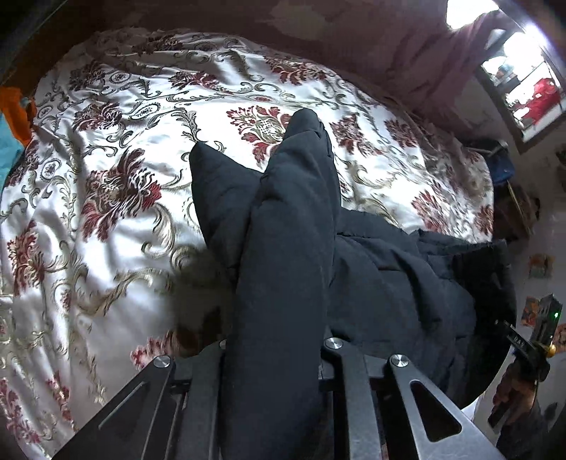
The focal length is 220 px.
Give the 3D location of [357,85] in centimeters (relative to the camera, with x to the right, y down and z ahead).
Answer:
(28.8, -59.7, 60.9)

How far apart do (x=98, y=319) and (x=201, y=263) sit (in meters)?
0.148

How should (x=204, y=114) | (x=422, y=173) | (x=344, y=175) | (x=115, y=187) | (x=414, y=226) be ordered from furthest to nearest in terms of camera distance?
(x=422, y=173)
(x=344, y=175)
(x=414, y=226)
(x=204, y=114)
(x=115, y=187)

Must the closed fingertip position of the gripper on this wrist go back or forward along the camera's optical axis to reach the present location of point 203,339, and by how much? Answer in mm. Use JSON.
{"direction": "forward", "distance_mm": 81}

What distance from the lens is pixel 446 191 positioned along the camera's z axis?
67.5cm

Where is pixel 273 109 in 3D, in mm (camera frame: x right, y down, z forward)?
(-11, -265, 362)

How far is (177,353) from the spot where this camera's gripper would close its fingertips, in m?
0.151

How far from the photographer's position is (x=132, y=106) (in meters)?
0.336

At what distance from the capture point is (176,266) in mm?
227

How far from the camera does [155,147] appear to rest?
263 mm

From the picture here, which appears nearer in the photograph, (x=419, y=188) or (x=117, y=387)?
(x=117, y=387)

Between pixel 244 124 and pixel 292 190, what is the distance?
0.931ft

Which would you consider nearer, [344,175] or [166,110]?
[166,110]

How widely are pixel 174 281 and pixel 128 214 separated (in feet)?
0.364

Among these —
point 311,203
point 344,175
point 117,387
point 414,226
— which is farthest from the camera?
point 344,175

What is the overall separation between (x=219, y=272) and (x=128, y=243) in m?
0.120

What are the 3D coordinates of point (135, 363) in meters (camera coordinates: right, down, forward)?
(-0.155, 0.125, 0.171)

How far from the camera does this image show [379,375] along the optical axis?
0.064m

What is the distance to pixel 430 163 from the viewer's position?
64.8 centimetres

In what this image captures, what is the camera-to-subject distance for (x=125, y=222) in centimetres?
22.6

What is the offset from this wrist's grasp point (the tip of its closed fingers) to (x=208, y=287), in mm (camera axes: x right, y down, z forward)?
(-80, 11, 102)

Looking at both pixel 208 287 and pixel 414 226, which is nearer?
pixel 208 287

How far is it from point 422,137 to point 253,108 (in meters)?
0.698

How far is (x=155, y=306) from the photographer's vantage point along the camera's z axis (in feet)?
0.667

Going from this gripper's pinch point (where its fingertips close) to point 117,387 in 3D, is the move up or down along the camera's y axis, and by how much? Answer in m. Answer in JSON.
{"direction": "down", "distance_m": 0.121}

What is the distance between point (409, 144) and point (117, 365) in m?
0.879

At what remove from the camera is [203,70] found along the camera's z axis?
16.89 inches
